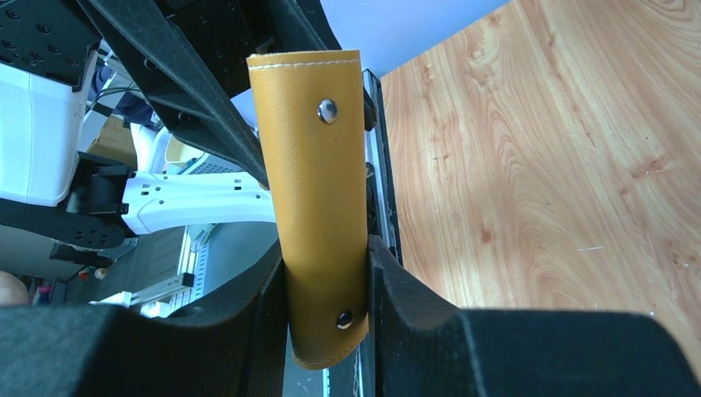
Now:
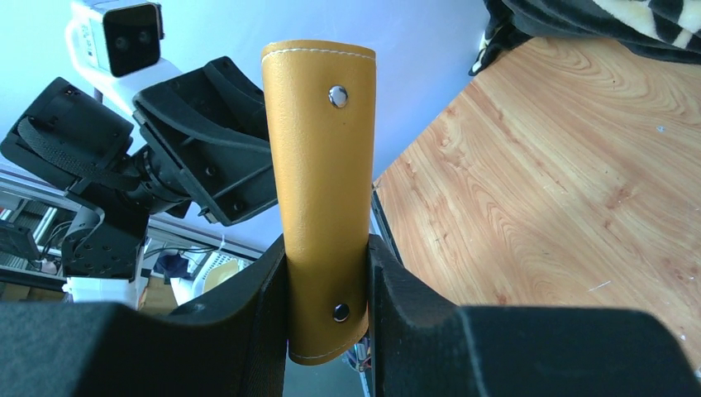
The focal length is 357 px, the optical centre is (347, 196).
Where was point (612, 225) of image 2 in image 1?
[628, 194]
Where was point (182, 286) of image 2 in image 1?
[143, 136]
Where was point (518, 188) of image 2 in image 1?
[542, 129]
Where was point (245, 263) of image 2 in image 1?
hidden
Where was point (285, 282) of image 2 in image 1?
on the gripper
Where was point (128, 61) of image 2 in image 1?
moved
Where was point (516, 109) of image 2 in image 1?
[572, 38]
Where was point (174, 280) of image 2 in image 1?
[134, 126]
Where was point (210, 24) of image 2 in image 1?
out of view
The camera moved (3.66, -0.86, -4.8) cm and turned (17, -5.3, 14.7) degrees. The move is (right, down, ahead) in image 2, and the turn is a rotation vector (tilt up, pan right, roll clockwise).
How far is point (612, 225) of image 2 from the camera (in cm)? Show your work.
Same point in image 1: (628, 194)
Lens distortion: small
Corrected for the turn = (628, 194) rotated by (-17, 5.3, -14.7) degrees = (693, 221)
Disparity in x = 693 - 612 = 81 px
Pixels from centre = 693 - 347 = 346 px
Depth = (focal length × move right - pixels from centre × move ahead) / disparity = (357 × 3.66 - 346 × (-4.8)) / 81 = (1306.62 - (-1660.8)) / 81 = 2967.42 / 81 = 36.6 cm
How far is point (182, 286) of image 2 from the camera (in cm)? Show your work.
Same point in image 1: (143, 136)
Lens distortion: small
Corrected for the turn = (143, 136) rotated by (-17, 5.3, -14.7) degrees = (187, 290)
Disparity in x = 187 - 182 = 5 px, too small to triangulate
Depth ≈ 153.1 cm
